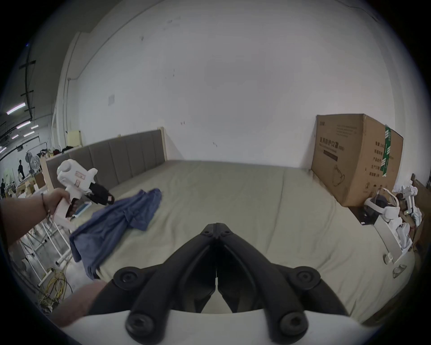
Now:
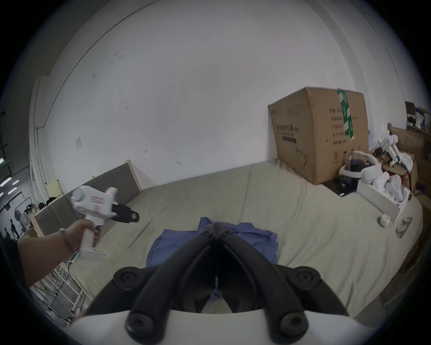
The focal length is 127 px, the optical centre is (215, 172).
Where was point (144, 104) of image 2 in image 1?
[193, 76]
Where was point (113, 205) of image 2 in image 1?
moved
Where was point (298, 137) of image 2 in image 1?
[340, 156]
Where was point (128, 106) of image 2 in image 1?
[175, 74]
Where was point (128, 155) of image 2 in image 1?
[162, 123]
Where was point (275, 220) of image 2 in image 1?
[307, 227]
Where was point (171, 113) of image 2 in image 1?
[220, 93]
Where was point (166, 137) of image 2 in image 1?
[208, 115]
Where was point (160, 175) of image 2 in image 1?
[190, 151]
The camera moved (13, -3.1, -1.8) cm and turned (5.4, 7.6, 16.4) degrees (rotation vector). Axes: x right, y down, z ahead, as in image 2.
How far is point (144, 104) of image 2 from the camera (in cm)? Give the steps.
Same point in image 1: (193, 76)
Lens distortion: too large to triangulate
Depth ~ 103.4 cm
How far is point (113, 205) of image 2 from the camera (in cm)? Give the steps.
Same point in image 1: it moved, so can't triangulate
Depth ~ 28.9 cm
